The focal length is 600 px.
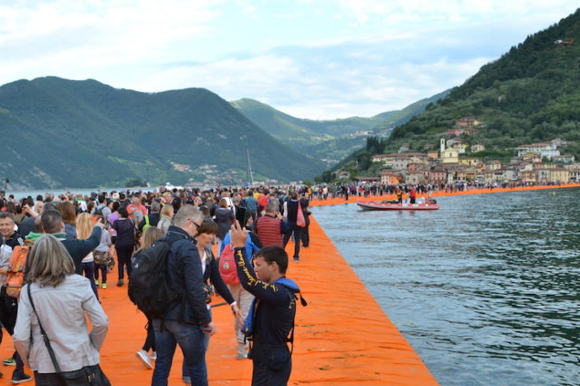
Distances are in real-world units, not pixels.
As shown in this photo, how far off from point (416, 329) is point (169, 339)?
7527mm

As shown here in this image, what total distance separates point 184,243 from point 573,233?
30.9 meters

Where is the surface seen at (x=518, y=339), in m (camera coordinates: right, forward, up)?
(4.20, 10.95, -2.70)

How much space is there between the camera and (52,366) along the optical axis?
12.8 feet

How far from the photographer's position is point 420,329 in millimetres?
11637

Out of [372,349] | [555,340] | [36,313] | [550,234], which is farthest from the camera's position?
[550,234]

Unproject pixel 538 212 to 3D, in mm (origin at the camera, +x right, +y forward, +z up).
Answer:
(20463, 49957, -1664)

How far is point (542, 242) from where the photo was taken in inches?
1085

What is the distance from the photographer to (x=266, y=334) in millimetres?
4239

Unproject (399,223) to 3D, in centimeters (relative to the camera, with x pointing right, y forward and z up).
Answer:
(750, 4112, -212)

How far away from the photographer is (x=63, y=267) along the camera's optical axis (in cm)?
397

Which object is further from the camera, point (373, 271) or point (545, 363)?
point (373, 271)

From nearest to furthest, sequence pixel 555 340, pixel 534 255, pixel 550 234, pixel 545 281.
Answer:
pixel 555 340, pixel 545 281, pixel 534 255, pixel 550 234

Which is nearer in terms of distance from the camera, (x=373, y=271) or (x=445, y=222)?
(x=373, y=271)

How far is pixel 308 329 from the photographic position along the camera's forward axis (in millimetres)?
9772

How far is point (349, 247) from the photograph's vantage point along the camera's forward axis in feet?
87.2

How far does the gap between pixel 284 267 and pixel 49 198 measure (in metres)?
14.6

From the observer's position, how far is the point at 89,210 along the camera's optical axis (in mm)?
16279

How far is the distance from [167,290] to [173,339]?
0.50 meters

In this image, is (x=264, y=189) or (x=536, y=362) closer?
(x=536, y=362)

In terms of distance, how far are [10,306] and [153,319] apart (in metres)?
2.23

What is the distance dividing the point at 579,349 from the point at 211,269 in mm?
7316

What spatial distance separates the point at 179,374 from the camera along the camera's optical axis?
715 cm
